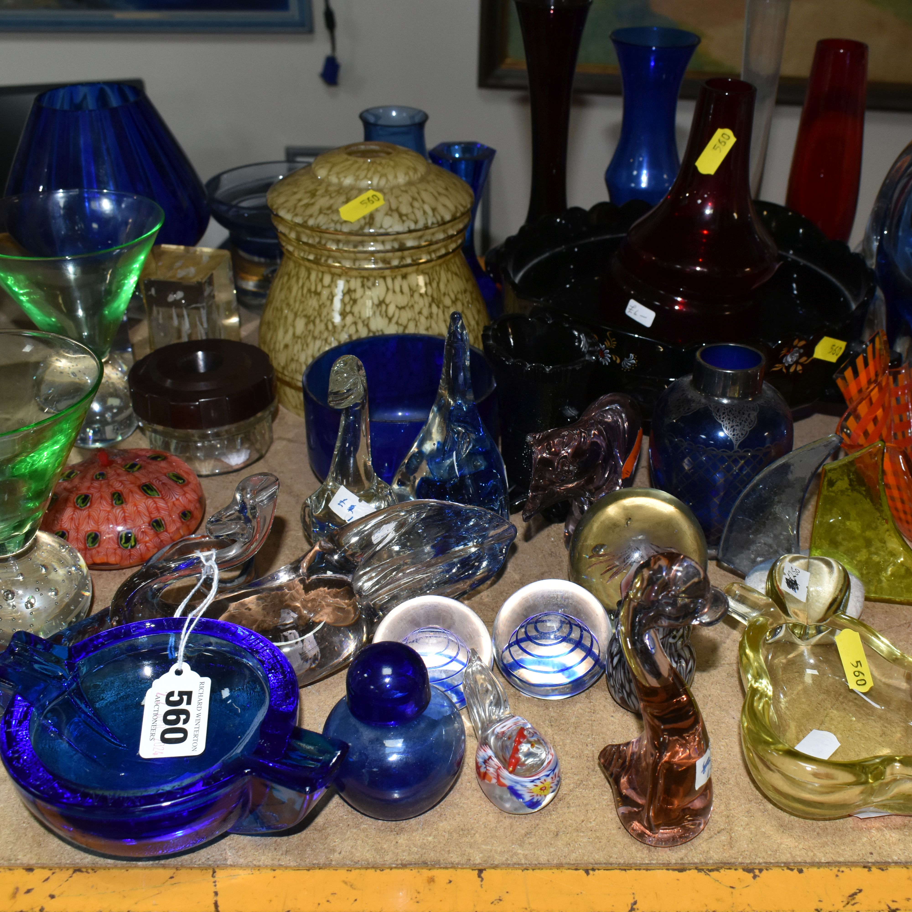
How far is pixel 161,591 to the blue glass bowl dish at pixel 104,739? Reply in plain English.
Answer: From pixel 161,591 to the blue glass bowl dish at pixel 104,739 it is 10.4 centimetres.
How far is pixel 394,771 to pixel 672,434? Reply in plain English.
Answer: From pixel 394,771 to pixel 672,434 it is 27.9 centimetres.
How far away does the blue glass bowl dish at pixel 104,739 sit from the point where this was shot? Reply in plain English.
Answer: In camera coordinates, the blue glass bowl dish at pixel 104,739 has a depth of 69.3 centimetres.
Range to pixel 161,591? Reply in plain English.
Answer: The camera depth at pixel 161,591 is 77.4 centimetres.
